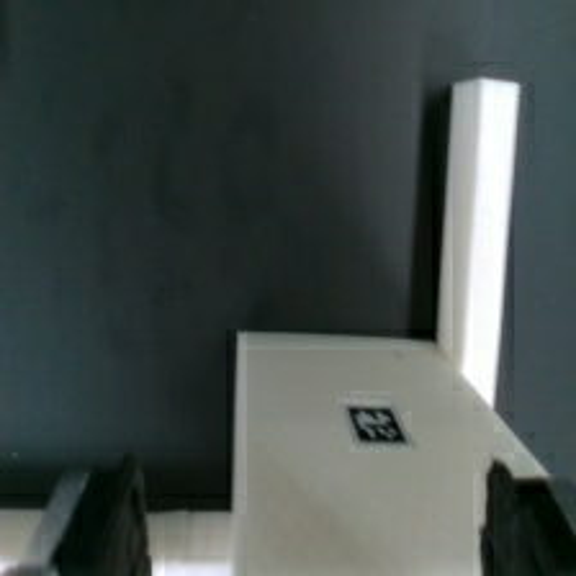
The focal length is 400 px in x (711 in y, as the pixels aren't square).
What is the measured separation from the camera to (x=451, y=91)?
234mm

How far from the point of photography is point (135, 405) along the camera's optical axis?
0.774 feet

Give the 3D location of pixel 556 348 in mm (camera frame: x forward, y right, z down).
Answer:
(260, 169, 23)

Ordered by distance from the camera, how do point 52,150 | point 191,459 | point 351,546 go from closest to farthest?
point 351,546 → point 52,150 → point 191,459

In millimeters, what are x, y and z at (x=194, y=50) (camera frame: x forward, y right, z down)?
(217, -52, -70)

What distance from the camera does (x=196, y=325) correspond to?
0.769 feet

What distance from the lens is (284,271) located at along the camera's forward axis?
0.236 m

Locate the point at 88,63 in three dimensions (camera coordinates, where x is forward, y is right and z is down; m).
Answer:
(0.212, -0.106, -0.065)

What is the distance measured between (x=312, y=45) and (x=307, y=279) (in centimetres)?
7.4

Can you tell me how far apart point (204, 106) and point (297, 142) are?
52 mm

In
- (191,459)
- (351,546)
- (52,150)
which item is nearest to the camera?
(351,546)

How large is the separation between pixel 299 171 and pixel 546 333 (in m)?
0.168

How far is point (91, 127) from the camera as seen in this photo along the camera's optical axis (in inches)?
8.52

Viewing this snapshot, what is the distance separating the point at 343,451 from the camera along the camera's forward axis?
157 millimetres

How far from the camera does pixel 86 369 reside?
0.757 feet

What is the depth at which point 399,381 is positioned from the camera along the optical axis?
0.675 ft

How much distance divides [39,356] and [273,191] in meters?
0.140

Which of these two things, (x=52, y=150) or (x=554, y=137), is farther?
(x=554, y=137)

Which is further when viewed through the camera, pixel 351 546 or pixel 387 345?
pixel 387 345

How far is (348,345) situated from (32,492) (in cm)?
19.0

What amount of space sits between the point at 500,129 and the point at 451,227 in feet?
0.128

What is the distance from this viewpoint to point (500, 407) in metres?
0.261

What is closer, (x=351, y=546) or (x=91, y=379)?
(x=351, y=546)
